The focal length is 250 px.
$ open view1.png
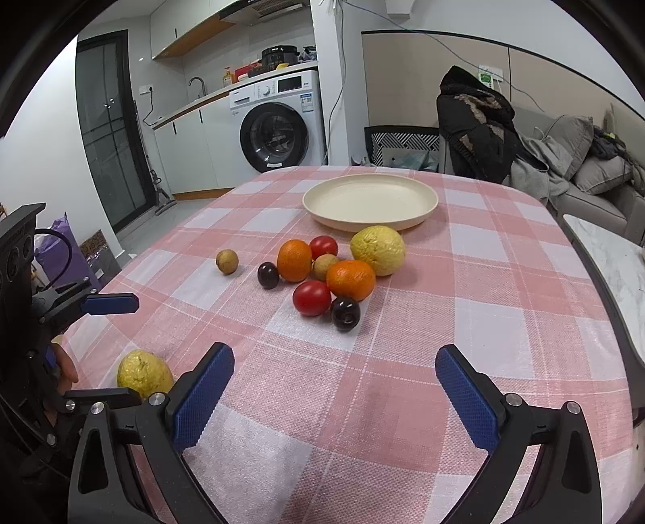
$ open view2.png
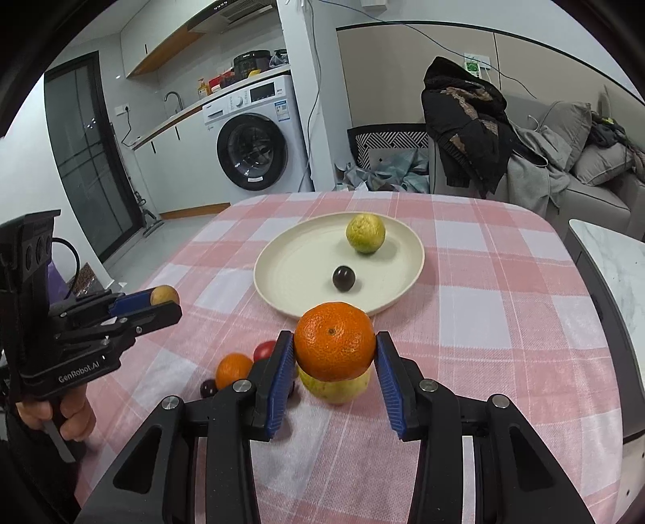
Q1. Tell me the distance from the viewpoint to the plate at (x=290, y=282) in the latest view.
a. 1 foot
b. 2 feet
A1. a. 1 foot

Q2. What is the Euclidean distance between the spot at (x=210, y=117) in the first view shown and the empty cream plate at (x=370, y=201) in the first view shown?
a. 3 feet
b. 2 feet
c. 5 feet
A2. c. 5 feet

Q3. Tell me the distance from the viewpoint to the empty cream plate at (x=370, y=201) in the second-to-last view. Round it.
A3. 1 foot

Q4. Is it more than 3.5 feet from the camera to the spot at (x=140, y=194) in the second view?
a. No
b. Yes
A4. b. Yes

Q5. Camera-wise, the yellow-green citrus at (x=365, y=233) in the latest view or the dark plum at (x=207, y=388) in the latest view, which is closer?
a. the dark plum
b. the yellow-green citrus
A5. a. the dark plum

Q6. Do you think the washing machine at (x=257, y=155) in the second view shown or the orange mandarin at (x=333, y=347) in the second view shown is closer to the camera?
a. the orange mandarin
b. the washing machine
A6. a. the orange mandarin

